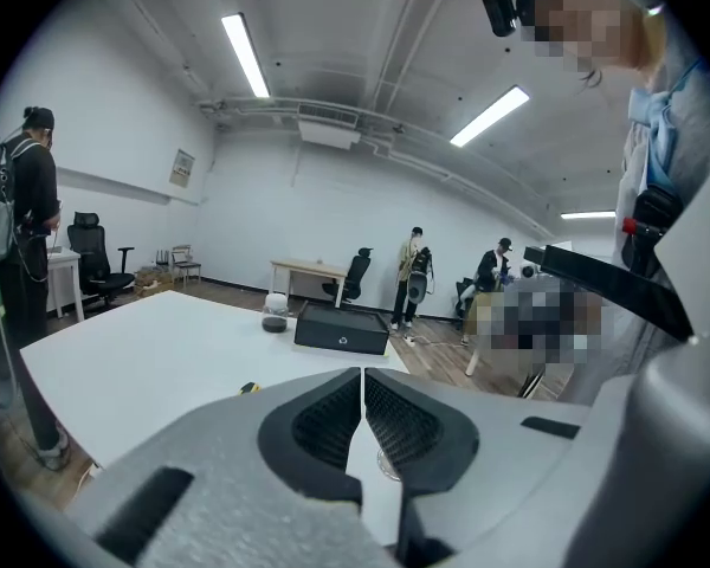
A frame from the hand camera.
1. Which of these is closer to the viewer: the spot at pixel (412,298) or the spot at pixel (263,291)?
The spot at pixel (412,298)
2. From this vantage point, how far off is the spot at pixel (320,258)? A rough figure will do. Spell it out.
Three hundred twelve centimetres
3. Estimate how far from the lens the spot at pixel (239,176) is. A rough figure will do. Spell it out.
Two hundred sixty-seven centimetres
